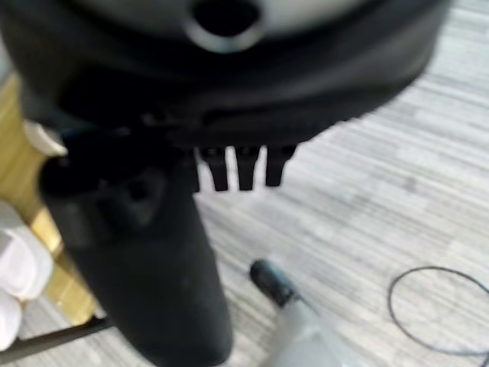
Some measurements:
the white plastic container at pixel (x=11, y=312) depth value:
14 inches
